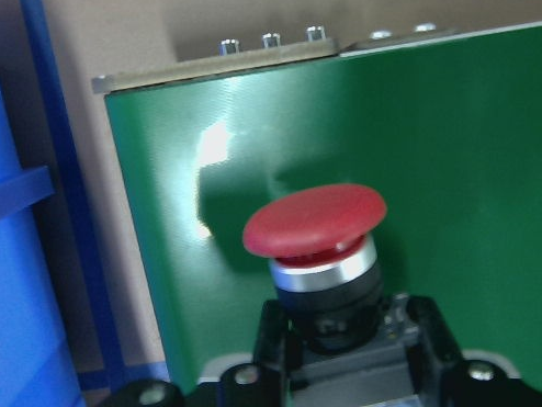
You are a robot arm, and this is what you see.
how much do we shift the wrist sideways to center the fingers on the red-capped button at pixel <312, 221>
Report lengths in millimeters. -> Left 14 millimetres
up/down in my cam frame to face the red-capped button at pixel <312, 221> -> Up
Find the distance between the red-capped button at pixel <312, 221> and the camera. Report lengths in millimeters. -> 142 millimetres
